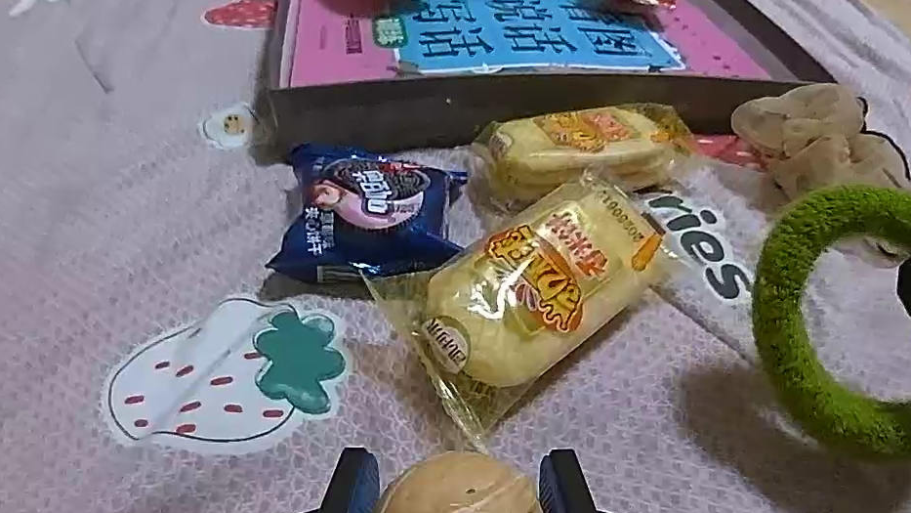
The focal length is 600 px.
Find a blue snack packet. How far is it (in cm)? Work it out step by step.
Location: (373, 216)
Endpoints: (301, 209), (446, 238)
Span in pixels = √((446 − 301)² + (238 − 209)²) = 148 px
True span ≈ 4.8 cm
Distance = focal length × true span / span in pixels = 600 × 4.8 / 148 = 19.5 cm
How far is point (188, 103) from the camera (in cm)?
27.3
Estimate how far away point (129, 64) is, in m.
0.301
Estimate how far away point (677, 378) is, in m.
0.176
